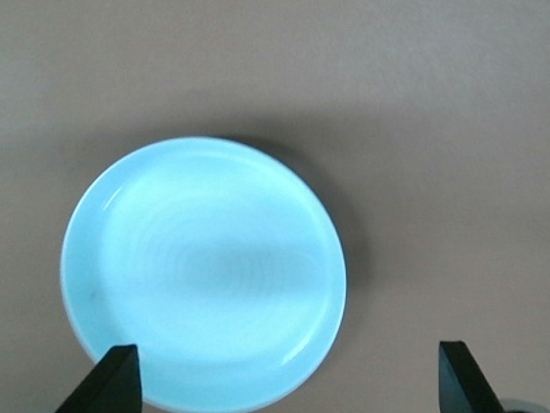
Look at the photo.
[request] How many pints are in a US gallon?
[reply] 8 pints
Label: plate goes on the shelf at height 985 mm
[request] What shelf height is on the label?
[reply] The label gives a shelf height of 985 mm.
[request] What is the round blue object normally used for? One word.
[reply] Serving
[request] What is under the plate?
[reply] A plain grey surface
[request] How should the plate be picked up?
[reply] Grip it gently by the rim and keep it level.
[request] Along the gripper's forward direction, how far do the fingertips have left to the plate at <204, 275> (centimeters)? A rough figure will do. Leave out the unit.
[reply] 17
